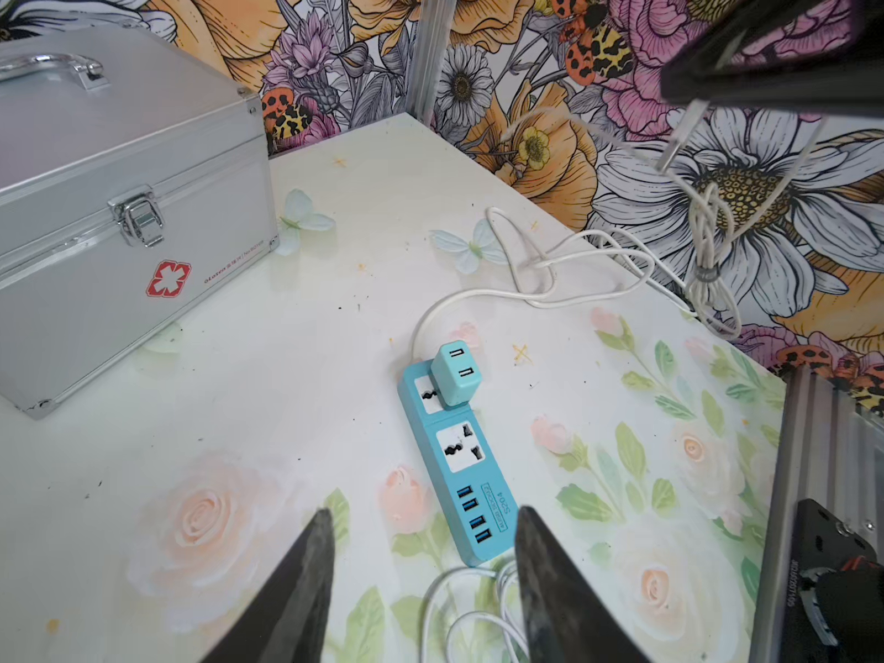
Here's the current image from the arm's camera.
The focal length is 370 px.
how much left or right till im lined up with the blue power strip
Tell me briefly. That's 35 mm to the right.
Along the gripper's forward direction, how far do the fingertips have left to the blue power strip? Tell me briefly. The blue power strip: 150 mm.
